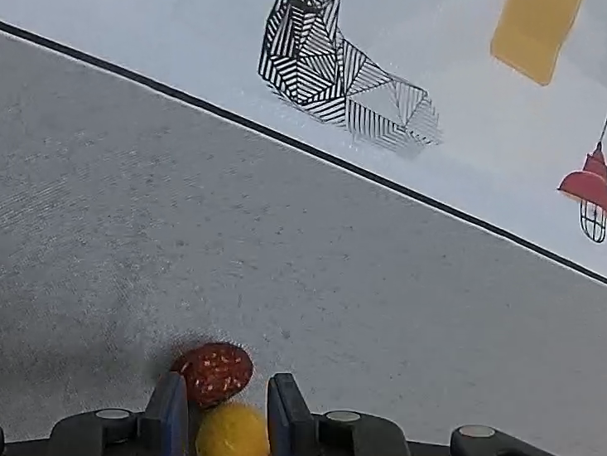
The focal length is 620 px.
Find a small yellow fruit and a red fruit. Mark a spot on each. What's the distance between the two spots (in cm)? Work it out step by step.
Small yellow fruit: at (233, 434), depth ~ 20.4 cm
Red fruit: at (215, 371), depth ~ 21.6 cm
Gap across the image ~ 2.1 cm
Depth gap = 21.6 - 20.4 = 1.2 cm
Distance = sqrt(gap across the image**2 + depth gap**2) = sqrt(2.1**2 + 1.2**2) = 2.4 cm
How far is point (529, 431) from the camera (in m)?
0.29
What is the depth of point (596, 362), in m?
0.34
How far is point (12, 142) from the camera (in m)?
0.24
